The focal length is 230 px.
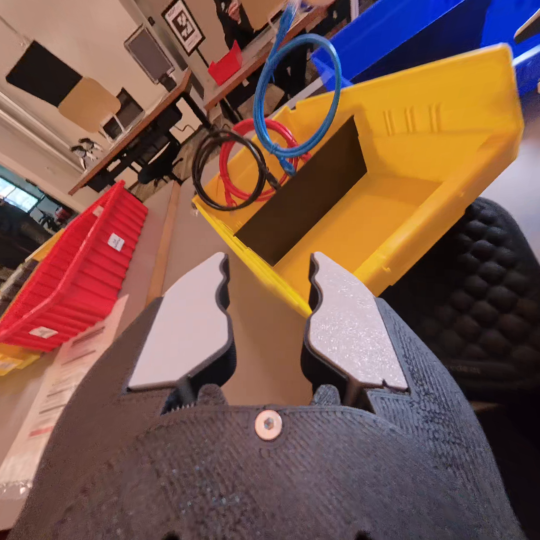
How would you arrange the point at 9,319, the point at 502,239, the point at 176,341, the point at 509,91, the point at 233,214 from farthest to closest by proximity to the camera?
the point at 9,319 → the point at 233,214 → the point at 502,239 → the point at 509,91 → the point at 176,341

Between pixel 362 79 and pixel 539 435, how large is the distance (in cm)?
43.7

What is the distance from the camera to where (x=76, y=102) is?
1511 millimetres

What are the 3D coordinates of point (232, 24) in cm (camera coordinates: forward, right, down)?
(166.6, -27.8, -180.5)

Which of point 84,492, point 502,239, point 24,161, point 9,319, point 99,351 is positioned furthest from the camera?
point 24,161

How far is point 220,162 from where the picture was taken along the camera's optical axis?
0.320m

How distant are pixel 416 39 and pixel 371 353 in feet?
1.486

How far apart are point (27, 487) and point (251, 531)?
0.519m

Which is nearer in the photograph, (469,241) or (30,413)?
(469,241)

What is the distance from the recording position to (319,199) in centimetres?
28.7

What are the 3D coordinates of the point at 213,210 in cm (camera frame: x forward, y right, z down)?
(34.9, -8.7, -9.2)

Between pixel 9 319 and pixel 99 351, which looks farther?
pixel 9 319

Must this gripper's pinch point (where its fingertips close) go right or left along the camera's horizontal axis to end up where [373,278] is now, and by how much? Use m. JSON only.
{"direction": "right", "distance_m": 0.071}

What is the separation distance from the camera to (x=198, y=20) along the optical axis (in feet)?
9.479

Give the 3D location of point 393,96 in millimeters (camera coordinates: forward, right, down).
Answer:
(211, 114, -161)

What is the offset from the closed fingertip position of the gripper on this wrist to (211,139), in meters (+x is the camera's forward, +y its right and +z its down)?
(0.143, -0.073, -0.157)

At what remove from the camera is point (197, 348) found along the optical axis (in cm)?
7.1

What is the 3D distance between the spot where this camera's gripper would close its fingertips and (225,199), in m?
0.251

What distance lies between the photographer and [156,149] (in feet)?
7.917

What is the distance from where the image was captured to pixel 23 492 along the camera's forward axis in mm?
321

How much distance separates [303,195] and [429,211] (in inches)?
5.69

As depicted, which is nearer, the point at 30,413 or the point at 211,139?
the point at 211,139

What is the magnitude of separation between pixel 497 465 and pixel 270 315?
0.699 ft

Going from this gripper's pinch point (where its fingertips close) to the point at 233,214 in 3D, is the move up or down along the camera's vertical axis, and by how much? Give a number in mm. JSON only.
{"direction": "up", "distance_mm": 79}

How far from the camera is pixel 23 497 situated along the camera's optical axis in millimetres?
315

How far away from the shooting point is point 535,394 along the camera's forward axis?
139 millimetres

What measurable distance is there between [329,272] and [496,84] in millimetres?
181
